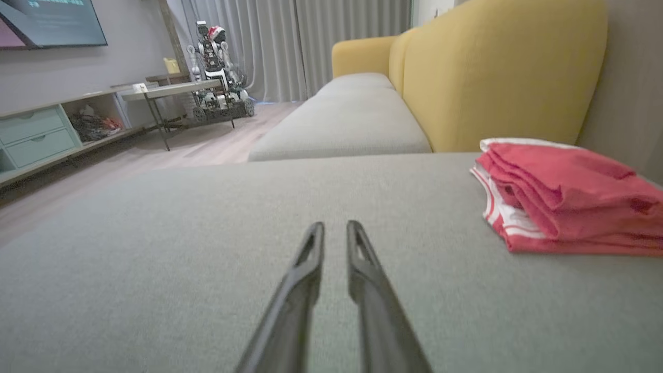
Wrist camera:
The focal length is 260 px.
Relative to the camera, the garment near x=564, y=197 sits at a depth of 23.9 centimeters.
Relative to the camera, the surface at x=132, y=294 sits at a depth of 27.0 centimeters.
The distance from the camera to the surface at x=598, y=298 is 21.0 centimeters.
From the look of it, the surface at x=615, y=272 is 22.7 centimeters from the camera.
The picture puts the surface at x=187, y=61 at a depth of 326.0 centimeters.
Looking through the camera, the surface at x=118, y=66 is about 255.7 centimeters away.
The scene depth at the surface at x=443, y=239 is 28.4 centimeters.
